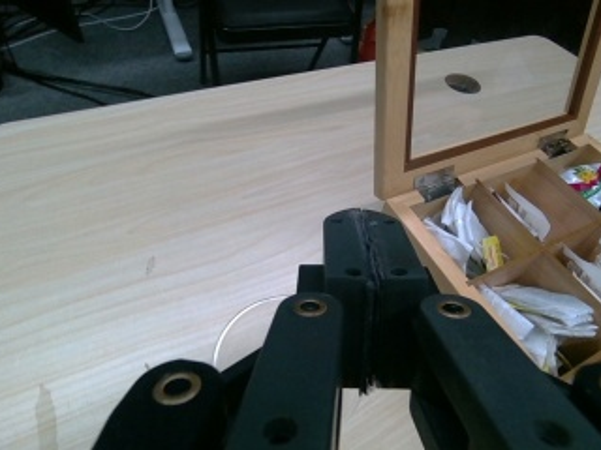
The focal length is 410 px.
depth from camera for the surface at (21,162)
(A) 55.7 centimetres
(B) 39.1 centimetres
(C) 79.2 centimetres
(B) 39.1 centimetres
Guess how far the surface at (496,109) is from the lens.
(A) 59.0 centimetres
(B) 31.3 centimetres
(B) 31.3 centimetres
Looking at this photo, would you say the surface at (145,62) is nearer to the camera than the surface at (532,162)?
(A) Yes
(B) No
(B) No
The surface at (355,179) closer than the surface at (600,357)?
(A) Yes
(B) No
(B) No
